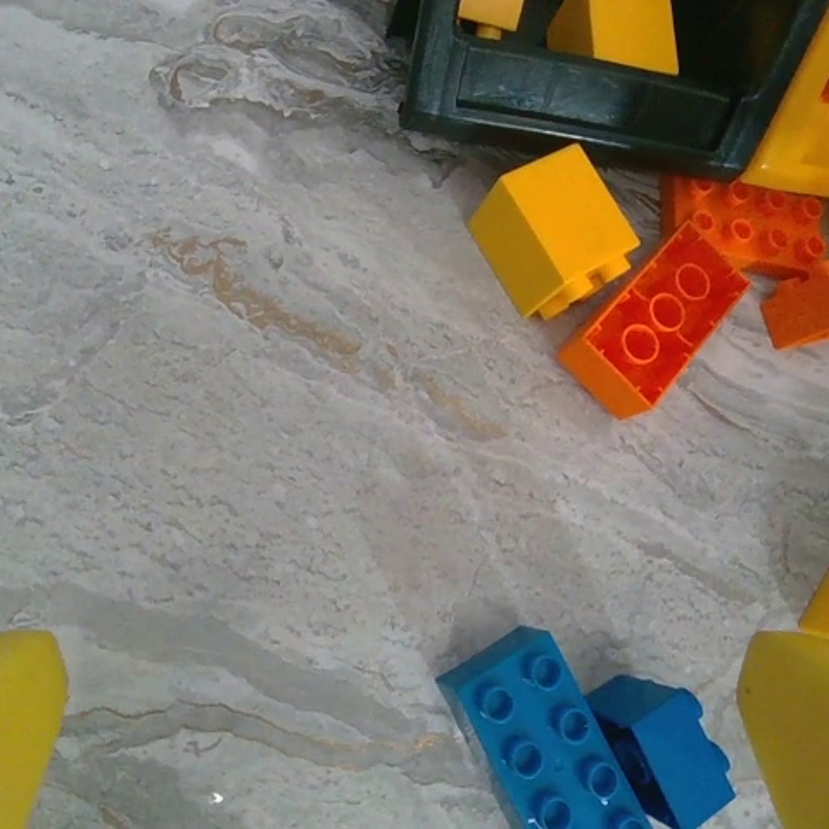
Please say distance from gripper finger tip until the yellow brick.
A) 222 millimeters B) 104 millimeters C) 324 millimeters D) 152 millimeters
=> D
